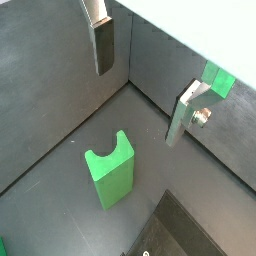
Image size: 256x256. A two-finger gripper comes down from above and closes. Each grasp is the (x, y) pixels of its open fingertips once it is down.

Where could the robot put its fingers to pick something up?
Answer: [[104, 152], [123, 198]]

